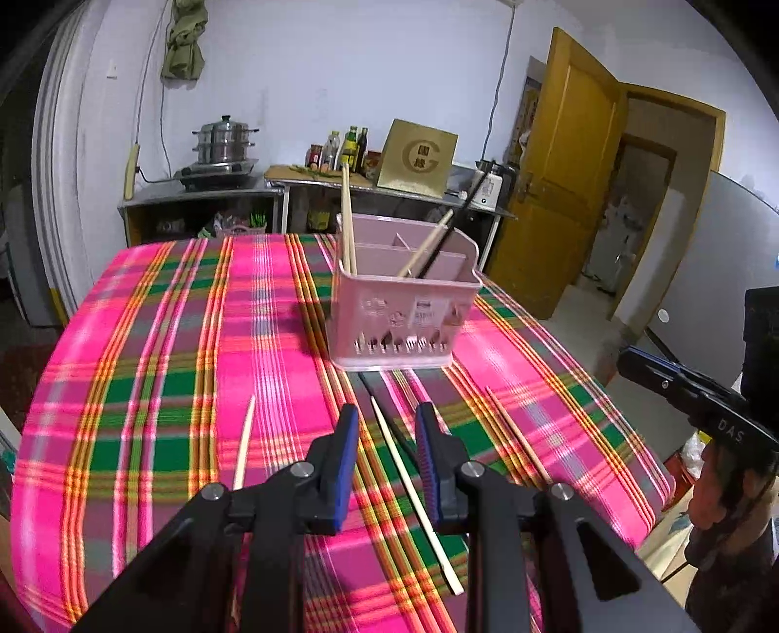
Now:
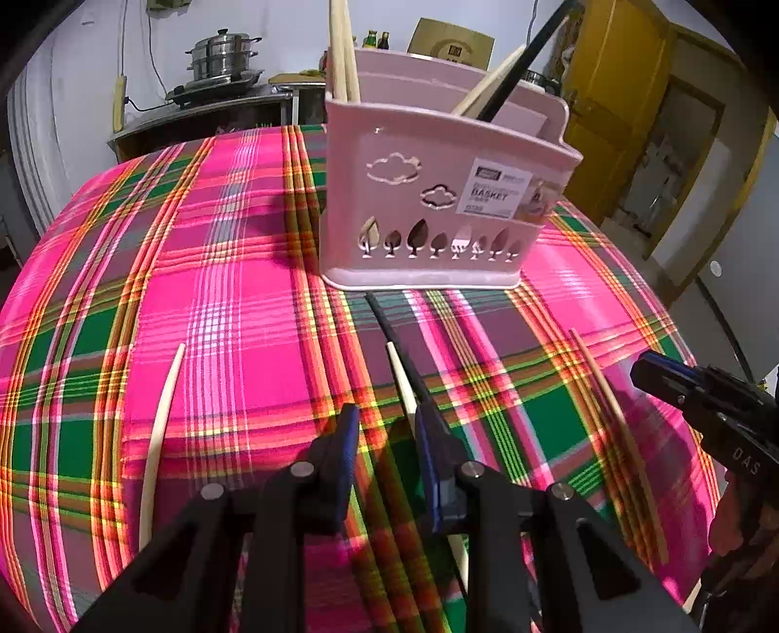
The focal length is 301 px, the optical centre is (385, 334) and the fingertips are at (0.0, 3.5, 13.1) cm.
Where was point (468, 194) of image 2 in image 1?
[412, 316]
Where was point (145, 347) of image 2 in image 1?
[226, 396]
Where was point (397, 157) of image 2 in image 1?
[374, 300]
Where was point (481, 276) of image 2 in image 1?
[425, 360]
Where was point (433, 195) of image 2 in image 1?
[394, 317]
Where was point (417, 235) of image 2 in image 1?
[386, 339]
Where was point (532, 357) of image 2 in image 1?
[457, 406]
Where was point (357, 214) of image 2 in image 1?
[353, 330]
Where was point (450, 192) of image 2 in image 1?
[403, 316]
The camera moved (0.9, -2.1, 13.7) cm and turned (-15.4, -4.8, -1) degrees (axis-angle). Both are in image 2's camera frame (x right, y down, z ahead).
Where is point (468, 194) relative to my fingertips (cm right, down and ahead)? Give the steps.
Same point in image 1: (412, 316)
Lens distortion: too large to triangulate
Depth by eye ~ 14.1 cm
Right of the camera ~ 4.3 cm
Down from the camera ~ -7.3 cm
From the fingertips = (right, down, depth) - fingertips = (4.3, -7.3, 14.1) - (0.0, 3.5, 13.1) = (4.3, -10.8, 1.0) cm
Between the fingers? no
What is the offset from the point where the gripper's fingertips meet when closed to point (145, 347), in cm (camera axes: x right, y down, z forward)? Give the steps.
Same point in image 1: (226, 396)
Lens distortion: too large to triangulate
Depth by eye ~ 13.2 cm
Right of the camera ~ -13.9 cm
Down from the camera ~ 0.8 cm
From the fingertips = (right, down, depth) - fingertips = (-13.9, 0.8, 13.2) - (0.0, 3.5, 13.1) = (-13.9, -2.7, 0.1) cm
Between the fingers? no
